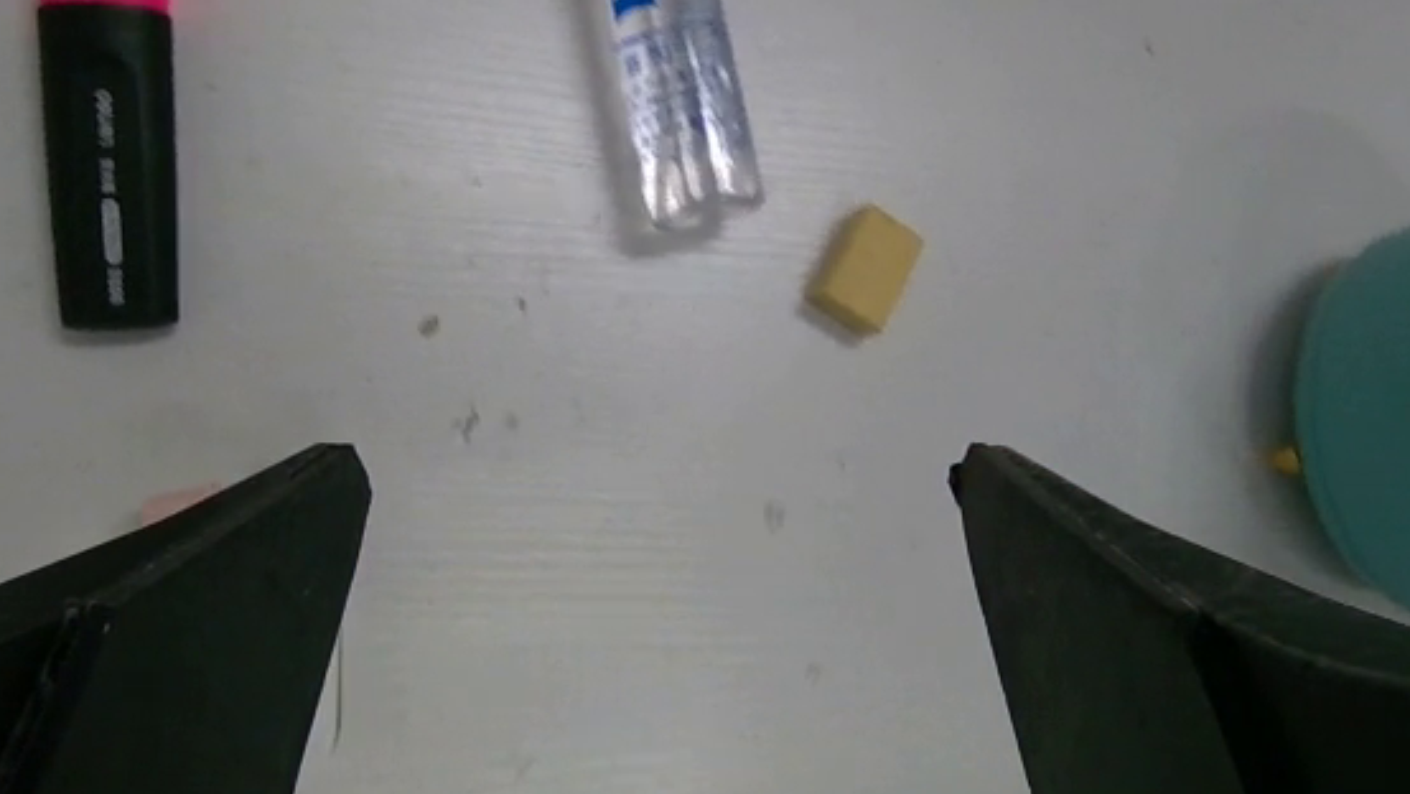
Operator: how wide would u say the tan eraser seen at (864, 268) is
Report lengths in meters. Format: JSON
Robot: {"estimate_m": 0.027}
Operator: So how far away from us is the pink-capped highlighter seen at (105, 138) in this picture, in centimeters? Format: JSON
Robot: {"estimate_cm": 22.0}
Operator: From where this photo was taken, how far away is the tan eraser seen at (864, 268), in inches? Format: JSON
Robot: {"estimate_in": 11.4}
